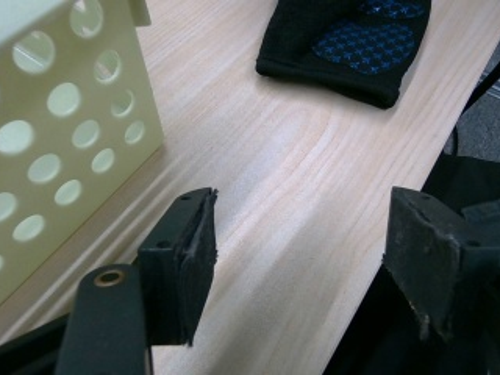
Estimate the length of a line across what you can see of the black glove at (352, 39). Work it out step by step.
Actual span ≈ 7.4 cm
Edges: (272, 17), (412, 56)
Span in pixels = sqrt((412 - 272)^2 + (56 - 17)^2) = 145 px
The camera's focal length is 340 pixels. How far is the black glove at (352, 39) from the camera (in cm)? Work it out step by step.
Distance from the camera = focal length * actual span / span in pixels = 340 * 7.4 / 145 = 17.4 cm
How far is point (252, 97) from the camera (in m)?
0.163
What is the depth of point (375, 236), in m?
0.133
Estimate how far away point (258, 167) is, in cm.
14.5
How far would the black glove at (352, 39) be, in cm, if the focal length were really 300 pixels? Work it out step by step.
Distance from the camera = focal length * actual span / span in pixels = 300 * 7.4 / 145 = 15.3 cm
